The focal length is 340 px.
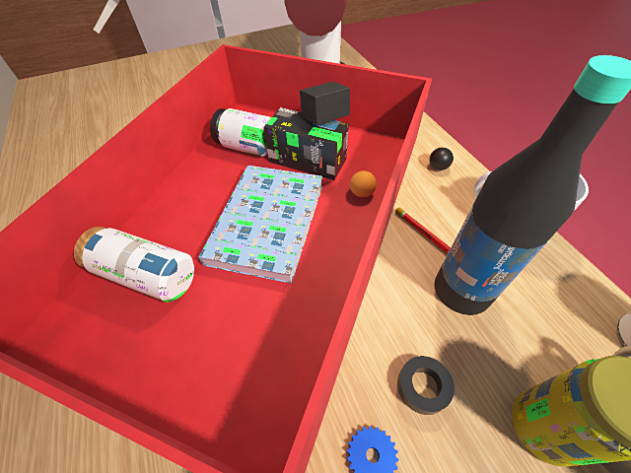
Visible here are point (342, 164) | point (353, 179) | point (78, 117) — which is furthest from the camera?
point (78, 117)

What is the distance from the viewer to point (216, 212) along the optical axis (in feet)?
1.798

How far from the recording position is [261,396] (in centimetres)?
38.0

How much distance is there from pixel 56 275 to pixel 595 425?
601 mm

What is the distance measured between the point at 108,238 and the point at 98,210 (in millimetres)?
77

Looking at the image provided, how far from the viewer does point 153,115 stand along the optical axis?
532mm

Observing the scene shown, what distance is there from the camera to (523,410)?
34.0 cm

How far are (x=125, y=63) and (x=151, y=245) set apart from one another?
2.251 feet

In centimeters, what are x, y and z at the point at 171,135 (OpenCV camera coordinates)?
(-24.8, -17.4, 58.0)

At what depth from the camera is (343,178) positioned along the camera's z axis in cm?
58.8

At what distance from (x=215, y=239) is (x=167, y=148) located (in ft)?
0.703

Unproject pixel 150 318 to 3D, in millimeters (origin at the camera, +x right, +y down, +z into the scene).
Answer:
(-215, 107, 439)

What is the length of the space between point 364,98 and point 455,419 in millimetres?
524

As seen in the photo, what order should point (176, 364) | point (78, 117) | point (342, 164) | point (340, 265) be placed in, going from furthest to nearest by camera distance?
1. point (78, 117)
2. point (342, 164)
3. point (340, 265)
4. point (176, 364)

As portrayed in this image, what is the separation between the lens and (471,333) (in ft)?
1.380

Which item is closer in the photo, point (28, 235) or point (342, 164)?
point (28, 235)

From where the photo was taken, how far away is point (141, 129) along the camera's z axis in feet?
1.698

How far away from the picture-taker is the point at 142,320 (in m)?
0.438

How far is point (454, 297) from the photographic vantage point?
1.377 ft

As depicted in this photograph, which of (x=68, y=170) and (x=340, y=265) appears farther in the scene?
(x=68, y=170)

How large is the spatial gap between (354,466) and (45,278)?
44.0cm

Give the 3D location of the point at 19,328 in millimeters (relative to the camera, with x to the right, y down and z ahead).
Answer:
(-374, 116, 425)

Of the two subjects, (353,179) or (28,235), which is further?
(353,179)
